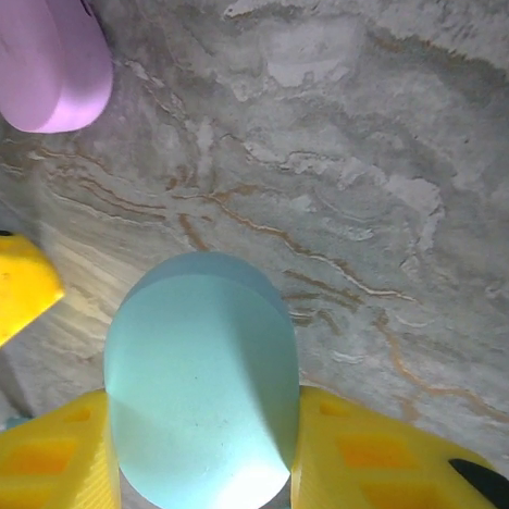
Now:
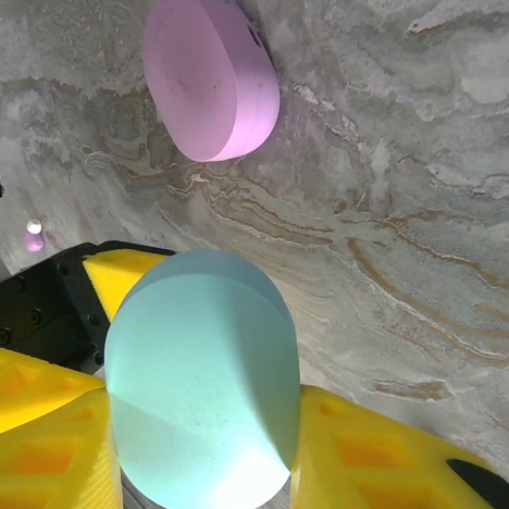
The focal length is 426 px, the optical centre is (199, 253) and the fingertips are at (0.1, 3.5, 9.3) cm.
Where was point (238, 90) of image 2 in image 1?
[63, 55]
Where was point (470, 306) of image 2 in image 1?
[281, 272]
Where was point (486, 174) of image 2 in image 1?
[289, 151]
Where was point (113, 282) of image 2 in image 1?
out of view
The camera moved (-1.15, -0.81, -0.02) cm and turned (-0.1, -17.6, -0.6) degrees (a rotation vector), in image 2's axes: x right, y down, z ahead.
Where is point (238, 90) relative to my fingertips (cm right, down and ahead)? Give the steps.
In image 1: (63, 55)
Lens distortion: small
Without the rotation = (63, 55) rotated by (0.1, 17.6, 0.6) degrees = (200, 63)
Disparity in x = 200 − 238 = -38 px
Pixels from centre = 200 − 199 = 1 px
Depth = (focal length × move right − pixels from centre × move ahead) / disparity = (426 × (-1.15) − 1 × (-0.02)) / (-38) = (-489.9 − (-0.02)) / (-38) = -489.88 / (-38) = 12.9 cm
Right of the camera = (x − centre x) × depth / focal length = (238 − 199) × 12.9 / 426 = 1.2 cm
Down from the camera = (y − centre y) × depth / focal length = (90 − 253) × 12.9 / 426 = -4.9 cm
Offset = (right, down, depth) − fingertips = (1.2, -4.9, 12.9) − (0.1, 3.5, 9.3) = (1.1, -8.4, 3.6) cm
Between the fingers? no
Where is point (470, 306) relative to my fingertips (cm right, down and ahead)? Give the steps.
In image 1: (281, 272)
Lens distortion: small, but the parallax is too slight for a reliable depth
Depth by eye ≈ 11.2 cm
Right of the camera = (x − centre x) × depth / focal length = (470 − 199) × 11.2 / 426 = 7.1 cm
Down from the camera = (y − centre y) × depth / focal length = (306 − 253) × 11.2 / 426 = 1.4 cm
Offset = (right, down, depth) − fingertips = (7.1, 1.4, 11.2) − (0.1, 3.5, 9.3) = (7.0, -2.1, 1.9) cm
Between the fingers? no
